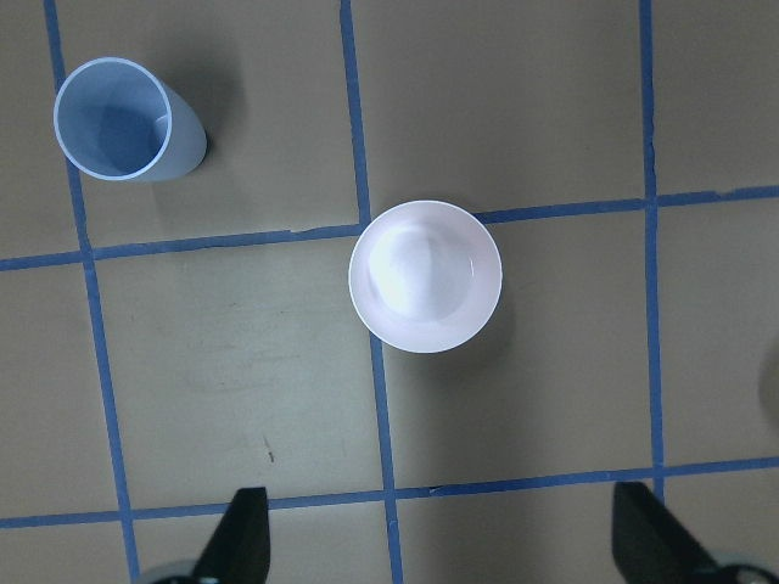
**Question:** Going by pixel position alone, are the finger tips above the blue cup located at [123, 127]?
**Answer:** No.

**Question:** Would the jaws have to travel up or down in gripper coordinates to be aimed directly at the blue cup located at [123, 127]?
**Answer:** Up.

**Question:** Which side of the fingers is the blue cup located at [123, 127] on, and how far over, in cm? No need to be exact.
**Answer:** 23 cm to the left.

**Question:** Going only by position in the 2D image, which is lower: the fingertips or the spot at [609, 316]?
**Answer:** The fingertips.

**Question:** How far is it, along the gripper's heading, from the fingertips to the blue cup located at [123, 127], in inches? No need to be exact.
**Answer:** 12 in.

